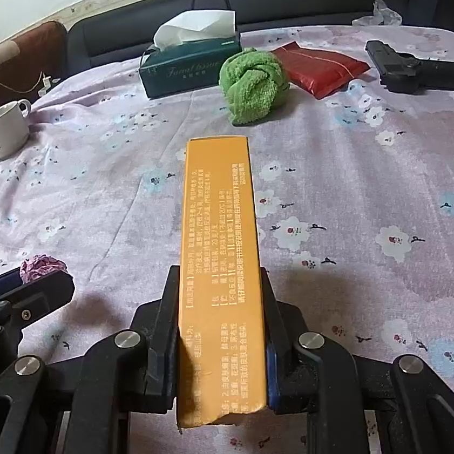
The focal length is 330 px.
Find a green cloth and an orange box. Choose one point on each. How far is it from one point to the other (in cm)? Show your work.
Green cloth: pixel (253, 85), depth ≈ 30.5 cm
Orange box: pixel (220, 250), depth ≈ 10.0 cm
Offset in the image plane ≈ 12.5 cm
Depth offset = 30.5 − 10.0 = 20.5 cm
Total distance = √(offset in the image plane² + depth offset²) = √(12.5² + 20.5²) = 24.0 cm
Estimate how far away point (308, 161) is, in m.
0.252
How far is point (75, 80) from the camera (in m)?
0.666
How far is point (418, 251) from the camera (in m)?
0.163
